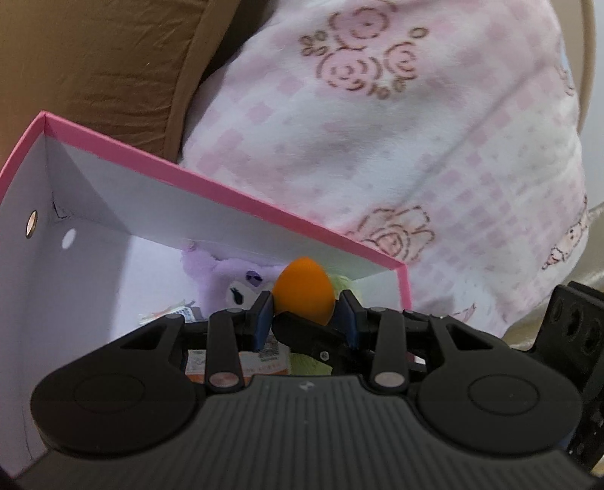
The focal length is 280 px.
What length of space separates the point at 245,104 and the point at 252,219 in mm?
82

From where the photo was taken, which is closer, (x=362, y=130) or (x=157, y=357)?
(x=157, y=357)

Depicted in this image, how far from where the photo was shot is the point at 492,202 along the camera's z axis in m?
0.232

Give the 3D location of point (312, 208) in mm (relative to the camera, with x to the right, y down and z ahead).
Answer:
(6, -19, 222)

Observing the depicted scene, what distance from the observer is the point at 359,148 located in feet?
0.632

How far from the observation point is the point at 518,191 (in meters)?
0.224

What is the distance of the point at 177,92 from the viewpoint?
0.150 meters

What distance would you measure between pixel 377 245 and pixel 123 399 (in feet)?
0.763

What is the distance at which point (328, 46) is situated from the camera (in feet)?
0.488

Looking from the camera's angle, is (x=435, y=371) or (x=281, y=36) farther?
(x=281, y=36)

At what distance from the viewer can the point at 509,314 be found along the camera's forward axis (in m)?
0.376

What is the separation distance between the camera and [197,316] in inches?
7.35

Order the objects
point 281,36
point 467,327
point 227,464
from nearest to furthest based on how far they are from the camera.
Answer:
point 227,464
point 467,327
point 281,36

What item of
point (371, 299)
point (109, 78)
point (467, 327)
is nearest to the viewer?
point (467, 327)

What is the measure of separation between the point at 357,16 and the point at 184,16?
101 mm

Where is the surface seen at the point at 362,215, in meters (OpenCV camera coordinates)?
(0.047, -0.014, 0.223)

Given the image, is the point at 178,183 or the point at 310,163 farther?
the point at 310,163

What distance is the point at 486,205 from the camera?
23.5 centimetres

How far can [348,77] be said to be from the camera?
157mm

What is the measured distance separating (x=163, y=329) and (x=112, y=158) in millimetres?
86

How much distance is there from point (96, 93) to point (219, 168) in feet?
0.344

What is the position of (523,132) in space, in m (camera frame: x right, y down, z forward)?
(0.191, -0.087, 0.180)

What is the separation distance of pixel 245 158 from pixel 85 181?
0.359 ft
